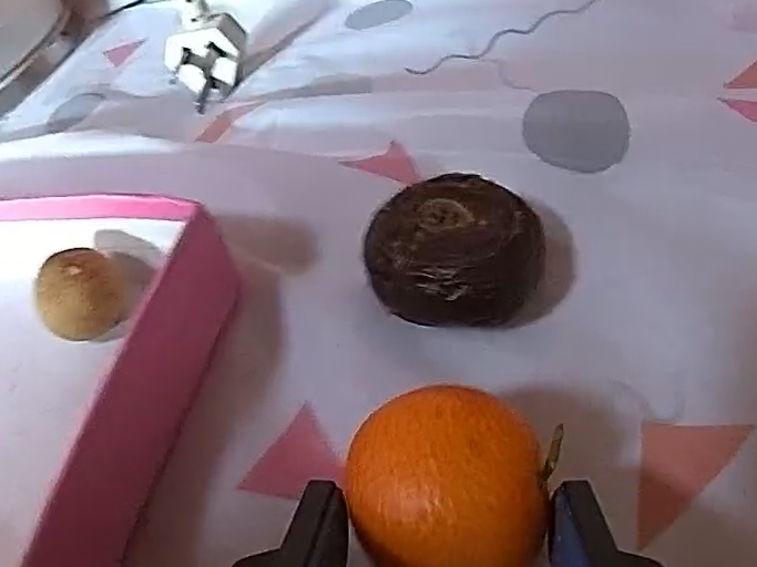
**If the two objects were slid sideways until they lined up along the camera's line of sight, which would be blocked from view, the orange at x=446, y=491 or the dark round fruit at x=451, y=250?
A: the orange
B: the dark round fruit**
B

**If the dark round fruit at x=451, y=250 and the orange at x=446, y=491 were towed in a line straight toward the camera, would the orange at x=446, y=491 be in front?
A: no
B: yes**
B

